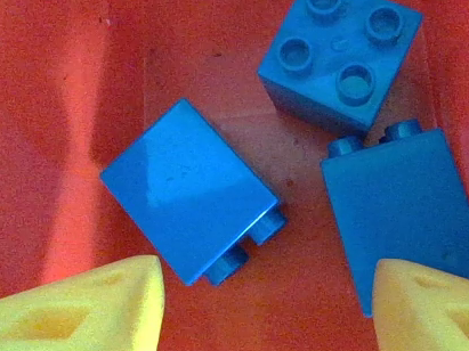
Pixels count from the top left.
Prompt: If x increases rightward in the image, is the image x of the blue lego near [192, 195] minus the image x of the blue brick near [397, 193] negative or positive?
Response: Negative

Prompt: If a person described the blue lego near [192, 195] as being to the left of the blue brick near [397, 193] here, did they make an error?
Response: No

